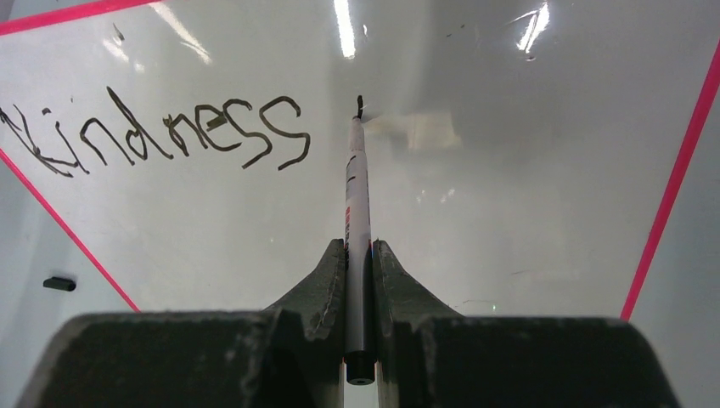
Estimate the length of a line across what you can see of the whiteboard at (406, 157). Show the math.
Actual size ≈ 40.5 cm
Edge pixels: (8, 157), (674, 157)
Size in the image = 674 − 8 = 666 px
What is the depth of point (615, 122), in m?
0.173
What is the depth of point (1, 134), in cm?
23.9
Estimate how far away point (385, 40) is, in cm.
16.8
